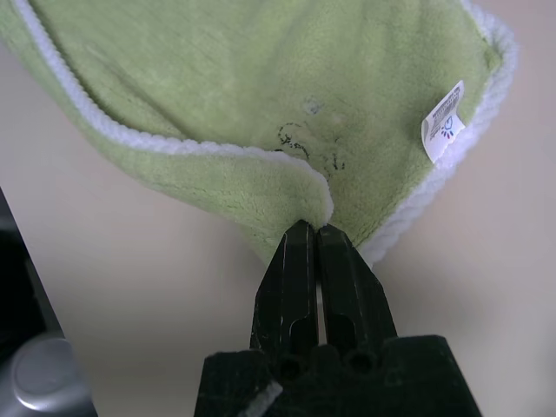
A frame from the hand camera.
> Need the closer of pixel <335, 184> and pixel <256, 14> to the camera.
pixel <335, 184>
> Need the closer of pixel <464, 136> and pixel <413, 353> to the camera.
pixel <413, 353>
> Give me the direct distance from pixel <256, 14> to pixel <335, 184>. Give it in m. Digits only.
0.114
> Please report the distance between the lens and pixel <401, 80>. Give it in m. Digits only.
0.174
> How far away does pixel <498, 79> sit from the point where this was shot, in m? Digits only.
0.167
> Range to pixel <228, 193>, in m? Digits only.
0.157
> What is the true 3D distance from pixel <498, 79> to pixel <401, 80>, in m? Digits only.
0.046
